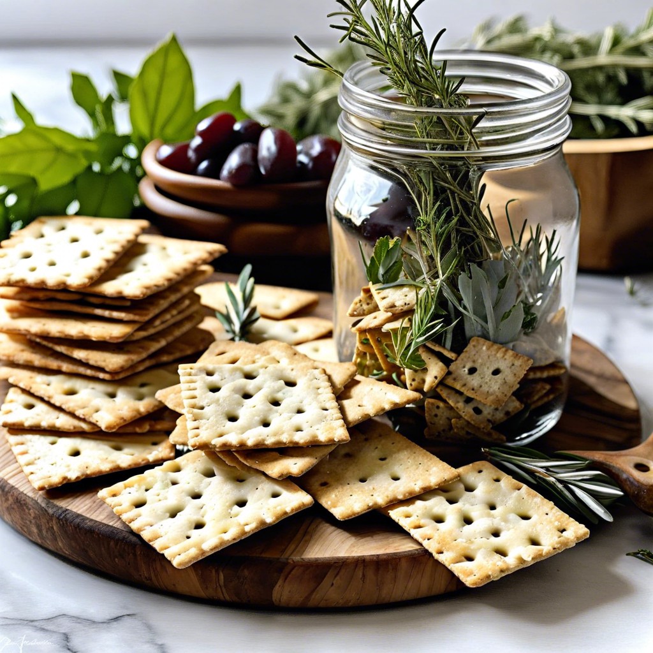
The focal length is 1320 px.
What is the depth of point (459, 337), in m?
0.47
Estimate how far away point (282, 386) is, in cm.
48.2
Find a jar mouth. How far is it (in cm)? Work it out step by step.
Pixel: (497, 103)
Edges: (342, 113), (569, 103)
Apparent size = sqrt((569 - 342)^2 + (113 - 103)^2) = 227 px
True size ≈ 8.0 cm
Distance = focal length * true size / apparent size = 1320 * 8.0 / 227 = 46.5 cm
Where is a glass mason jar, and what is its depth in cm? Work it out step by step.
Pixel: (500, 194)
Edges: (370, 64), (559, 416)
Apparent size = sqrt((559 - 370)^2 + (416 - 64)^2) = 400 px
True size ≈ 14.6 cm
Distance = focal length * true size / apparent size = 1320 * 14.6 / 400 = 48.2 cm
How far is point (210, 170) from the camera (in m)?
0.61
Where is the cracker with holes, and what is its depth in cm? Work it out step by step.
Pixel: (201, 506)
Edges: (111, 508), (311, 500)
Apparent size = sqrt((311 - 111)^2 + (508 - 500)^2) = 200 px
True size ≈ 6.7 cm
Distance = focal length * true size / apparent size = 1320 * 6.7 / 200 = 44.2 cm
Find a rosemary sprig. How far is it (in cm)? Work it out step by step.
Pixel: (561, 480)
Edges: (484, 449), (612, 502)
Apparent size = sqrt((612 - 484)^2 + (502 - 449)^2) = 139 px
True size ≈ 4.8 cm
Distance = focal length * true size / apparent size = 1320 * 4.8 / 139 = 45.6 cm
